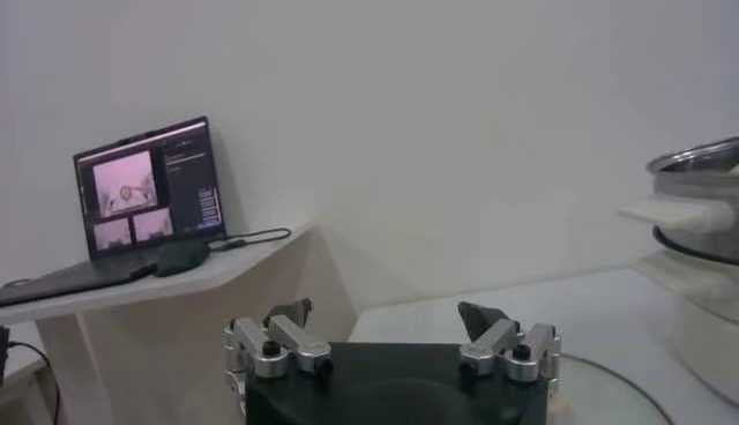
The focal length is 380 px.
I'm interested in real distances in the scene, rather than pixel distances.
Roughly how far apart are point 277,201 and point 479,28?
0.506 metres

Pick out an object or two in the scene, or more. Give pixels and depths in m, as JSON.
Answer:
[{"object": "steamer", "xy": [698, 201], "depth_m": 0.316}, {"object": "laptop", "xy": [136, 196], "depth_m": 0.811}]

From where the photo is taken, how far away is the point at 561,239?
0.692 meters

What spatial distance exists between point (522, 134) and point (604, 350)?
37.4 centimetres

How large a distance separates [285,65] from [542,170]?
524 millimetres

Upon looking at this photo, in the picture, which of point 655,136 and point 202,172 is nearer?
point 655,136

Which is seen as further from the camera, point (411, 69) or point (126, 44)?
point (126, 44)

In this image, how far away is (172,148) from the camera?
78.9 centimetres

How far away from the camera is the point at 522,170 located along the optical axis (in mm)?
687

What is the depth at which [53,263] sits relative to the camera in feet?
3.093

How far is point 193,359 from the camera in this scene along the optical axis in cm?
91.0

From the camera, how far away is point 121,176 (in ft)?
2.686

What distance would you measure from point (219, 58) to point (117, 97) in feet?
0.879

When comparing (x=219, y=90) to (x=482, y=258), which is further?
(x=219, y=90)

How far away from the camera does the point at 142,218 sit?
2.656 feet

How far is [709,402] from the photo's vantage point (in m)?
0.363

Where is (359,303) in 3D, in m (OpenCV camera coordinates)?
(-0.025, 0.186, 0.797)

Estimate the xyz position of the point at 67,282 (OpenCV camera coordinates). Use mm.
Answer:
(-488, 109, 603)
